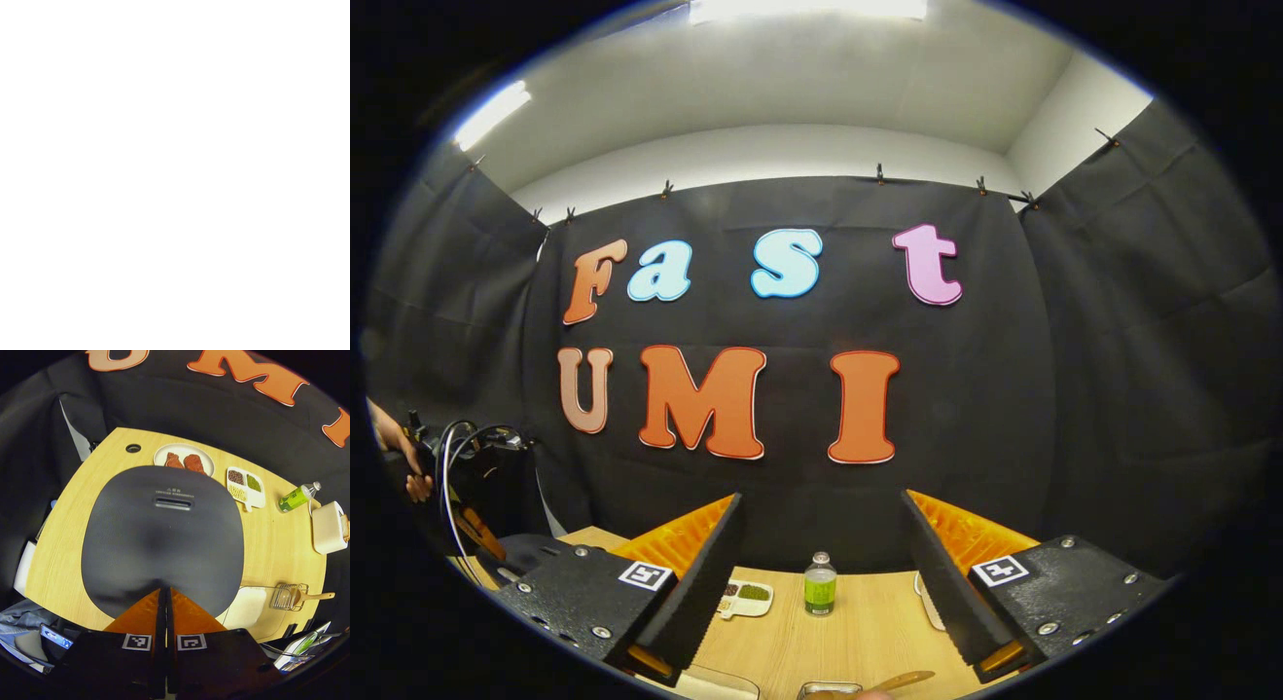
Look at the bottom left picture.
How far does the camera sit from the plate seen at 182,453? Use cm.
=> 47.7
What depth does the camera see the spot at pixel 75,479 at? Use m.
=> 0.383
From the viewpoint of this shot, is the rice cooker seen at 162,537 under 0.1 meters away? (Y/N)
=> N
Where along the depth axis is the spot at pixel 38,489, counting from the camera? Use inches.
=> 24.5
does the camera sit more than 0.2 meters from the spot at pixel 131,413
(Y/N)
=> Y
